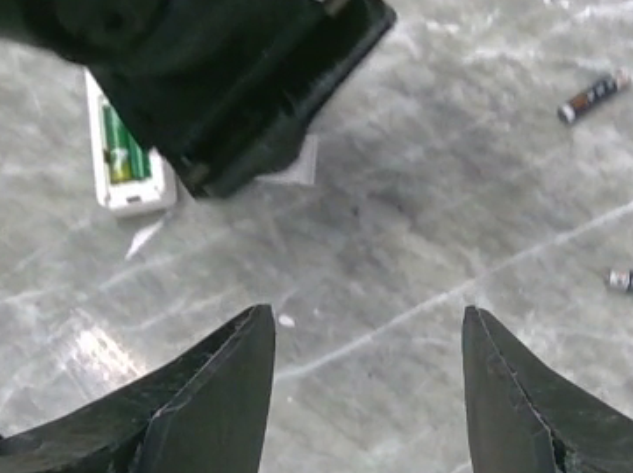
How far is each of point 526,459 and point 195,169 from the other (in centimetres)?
19.9

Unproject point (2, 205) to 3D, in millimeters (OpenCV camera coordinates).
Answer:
(-165, -16, 382)

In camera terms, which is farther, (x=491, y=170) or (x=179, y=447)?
(x=491, y=170)

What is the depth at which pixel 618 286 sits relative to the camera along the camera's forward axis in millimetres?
327

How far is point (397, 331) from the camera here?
0.337m

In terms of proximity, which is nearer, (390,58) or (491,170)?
(491,170)

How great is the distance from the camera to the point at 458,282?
1.113ft

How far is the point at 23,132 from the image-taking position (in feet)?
1.287

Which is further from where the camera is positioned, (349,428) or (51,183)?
(51,183)

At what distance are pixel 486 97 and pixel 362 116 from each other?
2.66 inches

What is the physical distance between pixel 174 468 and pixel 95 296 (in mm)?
292

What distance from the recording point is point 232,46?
22.8cm

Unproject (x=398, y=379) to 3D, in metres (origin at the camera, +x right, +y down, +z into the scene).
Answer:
(0.040, 0.069, 0.331)

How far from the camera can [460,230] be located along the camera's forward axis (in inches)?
13.61

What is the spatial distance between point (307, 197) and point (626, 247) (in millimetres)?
164

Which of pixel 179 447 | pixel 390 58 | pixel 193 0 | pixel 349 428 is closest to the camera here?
pixel 179 447

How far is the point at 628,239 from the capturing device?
1.093ft

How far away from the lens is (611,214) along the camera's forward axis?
1.107 feet

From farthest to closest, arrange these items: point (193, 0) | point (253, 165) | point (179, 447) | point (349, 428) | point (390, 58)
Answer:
point (390, 58) > point (349, 428) > point (253, 165) > point (193, 0) > point (179, 447)

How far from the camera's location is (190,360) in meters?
0.113

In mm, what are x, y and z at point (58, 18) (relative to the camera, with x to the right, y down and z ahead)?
(-63, -54, 178)

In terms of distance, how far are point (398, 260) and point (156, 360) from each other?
0.424 ft

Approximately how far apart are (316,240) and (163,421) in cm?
27.0
